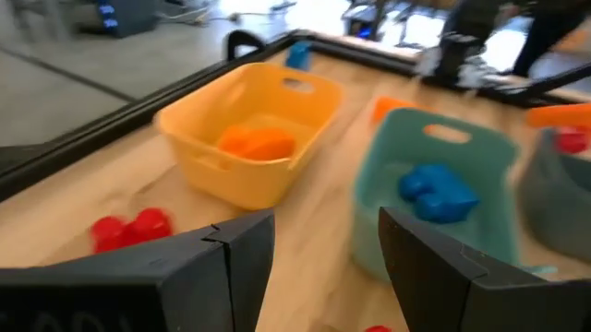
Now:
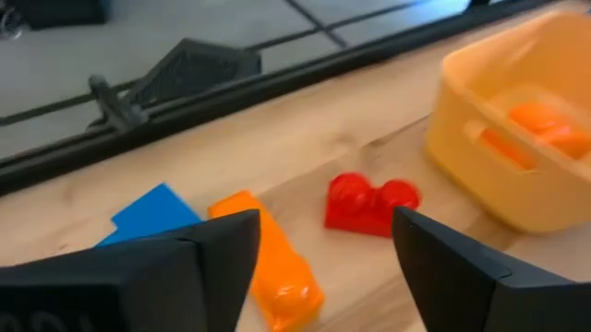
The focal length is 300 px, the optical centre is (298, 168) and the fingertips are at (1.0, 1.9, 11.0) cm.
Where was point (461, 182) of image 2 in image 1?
[209, 194]
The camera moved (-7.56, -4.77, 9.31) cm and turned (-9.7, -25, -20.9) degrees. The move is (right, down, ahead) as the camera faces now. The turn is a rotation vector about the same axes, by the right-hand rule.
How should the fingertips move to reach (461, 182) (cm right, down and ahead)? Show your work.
Same point in image 1: (209, 194)
Lens distortion: small
Corrected for the turn = (209, 194) rotated by (9.7, 25, 20.9) degrees = (346, 134)
Shift in x = 346 - 461 = -115 px
Pixels from centre = 346 - 298 = 48 px
Depth = (focal length * move right - pixels from centre * move ahead) / shift = (300 * (-7.56) - 48 * 9.31) / (-115) = (-2268 - 446.88) / (-115) = -2714.88 / (-115) = 23.6 cm
Right of the camera = (x - centre x) * depth / focal length = (461 - 298) * 23.6 / 300 = 12.8 cm
Down from the camera = (y - centre y) * depth / focal length = (182 - 168) * 23.6 / 300 = 1.1 cm
Offset = (right, down, depth) - fingertips = (12.8, 1.1, 23.6) - (1.0, 1.9, 11.0) = (11.8, -0.8, 12.6) cm
Would the fingertips close on that exact spot? no
